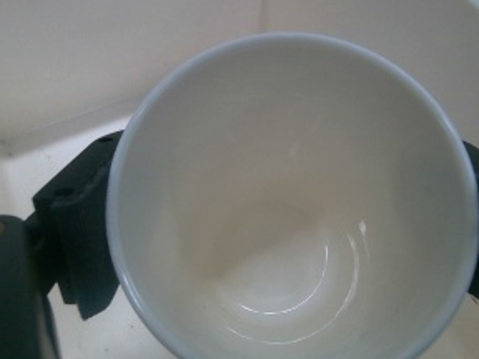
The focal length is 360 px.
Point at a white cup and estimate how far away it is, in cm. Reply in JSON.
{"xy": [291, 193], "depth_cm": 13.1}
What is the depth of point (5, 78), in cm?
21.7
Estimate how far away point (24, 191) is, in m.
0.232
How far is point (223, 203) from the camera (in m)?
0.124
